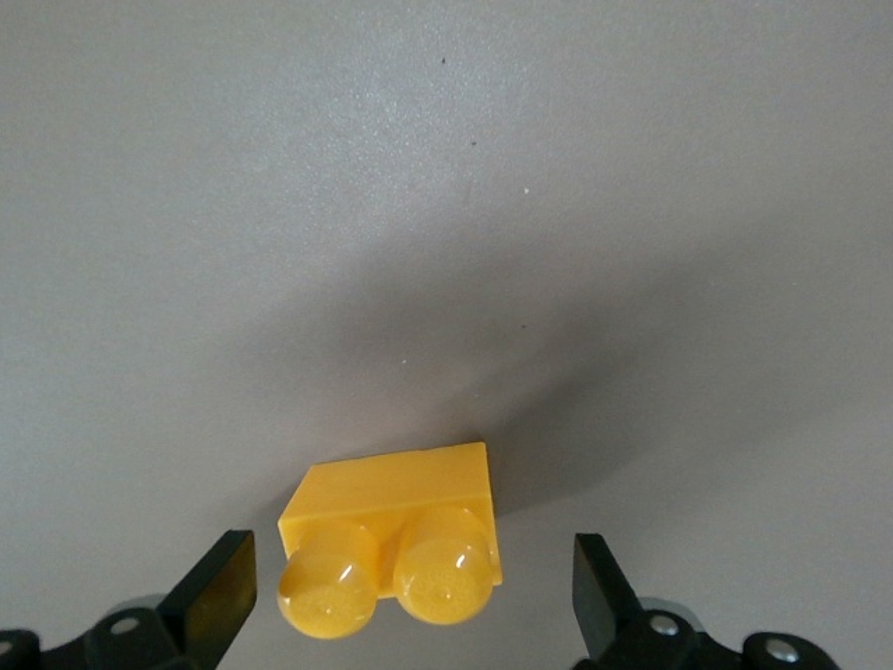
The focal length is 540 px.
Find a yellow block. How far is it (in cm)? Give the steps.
Pixel: (392, 524)
Edge pixels: (287, 556), (494, 529)
Size in the image = sqrt((494 - 287)^2 + (556 - 529)^2) = 209 px
Actual size ≈ 5.8 cm
Depth = focal length * actual size / size in the image = 540 * 5.8 / 209 = 15.0 cm
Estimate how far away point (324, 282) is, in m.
0.175
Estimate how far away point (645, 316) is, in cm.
17.8
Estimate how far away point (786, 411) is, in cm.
18.6
